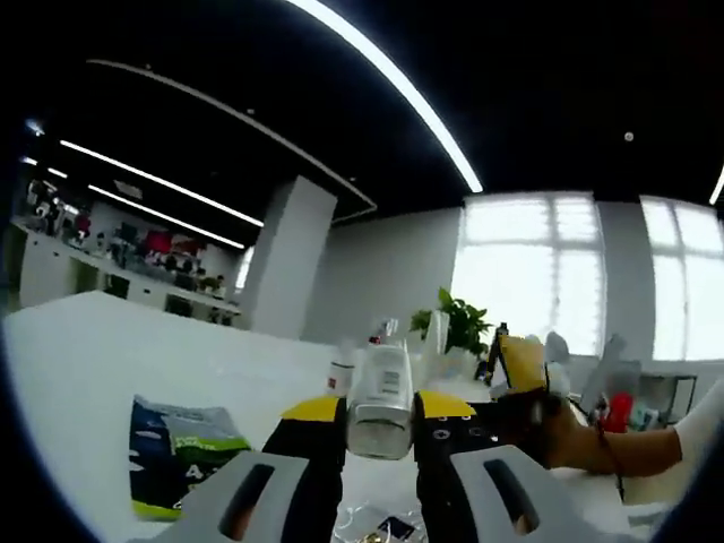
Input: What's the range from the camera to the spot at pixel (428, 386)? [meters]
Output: 0.329
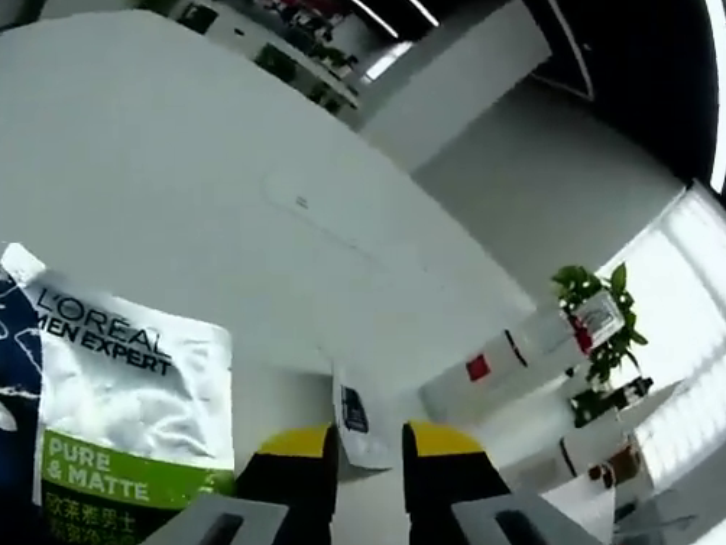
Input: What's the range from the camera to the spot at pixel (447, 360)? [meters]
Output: 0.273
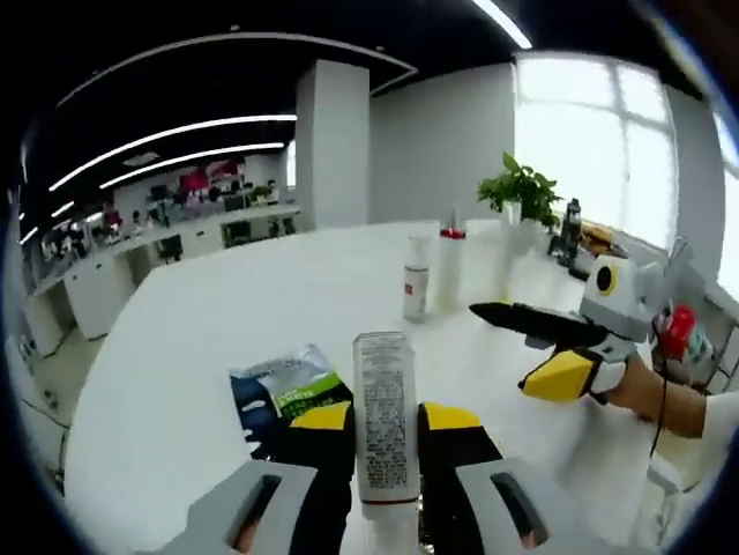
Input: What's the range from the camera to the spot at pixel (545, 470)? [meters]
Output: 0.132
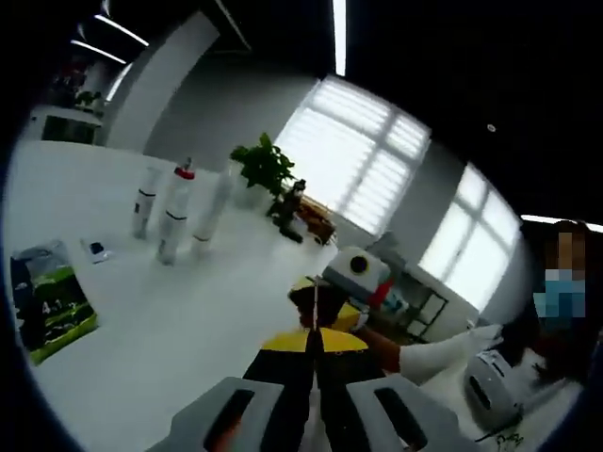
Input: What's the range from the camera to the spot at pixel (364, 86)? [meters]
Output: 2.022
